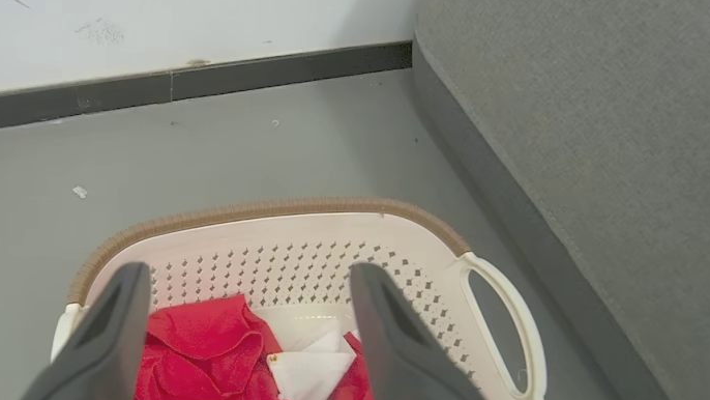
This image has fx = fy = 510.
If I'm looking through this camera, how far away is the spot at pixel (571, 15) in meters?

0.422 m

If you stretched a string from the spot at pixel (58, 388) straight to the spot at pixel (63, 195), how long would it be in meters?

0.485 m

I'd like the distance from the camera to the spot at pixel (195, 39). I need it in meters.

0.538 m

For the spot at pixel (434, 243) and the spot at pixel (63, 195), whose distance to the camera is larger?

the spot at pixel (63, 195)

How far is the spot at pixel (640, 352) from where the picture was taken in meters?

0.433 m

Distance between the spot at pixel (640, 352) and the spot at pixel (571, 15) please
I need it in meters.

0.266 m

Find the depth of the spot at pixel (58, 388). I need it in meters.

0.067 m

